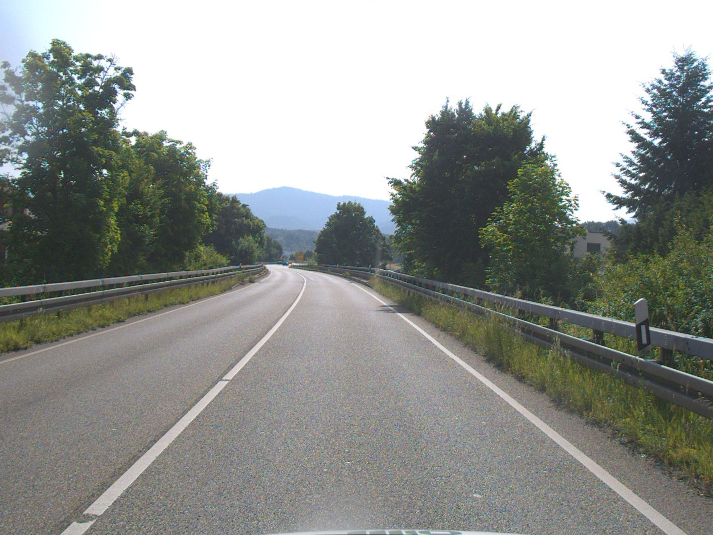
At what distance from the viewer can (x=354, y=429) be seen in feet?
22.0

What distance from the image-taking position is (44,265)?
20.8 metres

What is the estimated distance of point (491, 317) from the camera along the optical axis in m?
12.3

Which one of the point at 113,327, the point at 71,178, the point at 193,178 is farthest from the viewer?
the point at 193,178

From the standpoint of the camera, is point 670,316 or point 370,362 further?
point 370,362

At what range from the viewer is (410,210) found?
2894 cm

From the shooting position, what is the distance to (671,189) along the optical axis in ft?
140

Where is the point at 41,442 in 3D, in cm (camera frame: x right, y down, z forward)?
(-270, 142, 620)

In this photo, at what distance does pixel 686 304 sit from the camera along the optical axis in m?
9.60

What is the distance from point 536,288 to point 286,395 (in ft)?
32.6

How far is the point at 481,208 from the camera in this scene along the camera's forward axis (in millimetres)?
27854

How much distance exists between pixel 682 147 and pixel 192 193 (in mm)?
28615

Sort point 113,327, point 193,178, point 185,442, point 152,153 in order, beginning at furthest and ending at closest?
point 193,178, point 152,153, point 113,327, point 185,442

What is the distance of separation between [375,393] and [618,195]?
1575 inches

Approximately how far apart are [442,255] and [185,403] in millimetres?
21766

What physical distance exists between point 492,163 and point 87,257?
1457 centimetres

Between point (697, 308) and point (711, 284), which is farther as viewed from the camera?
point (697, 308)

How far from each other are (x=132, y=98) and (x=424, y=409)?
20.5 meters

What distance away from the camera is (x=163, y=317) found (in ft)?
65.2

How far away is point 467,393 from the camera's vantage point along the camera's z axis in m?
8.73

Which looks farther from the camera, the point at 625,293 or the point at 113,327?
the point at 113,327

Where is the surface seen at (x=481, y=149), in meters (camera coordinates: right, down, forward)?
(5.08, -4.56, 29.14)

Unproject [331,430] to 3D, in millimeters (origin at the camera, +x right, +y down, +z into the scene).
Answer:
(-229, 1432, 6673)
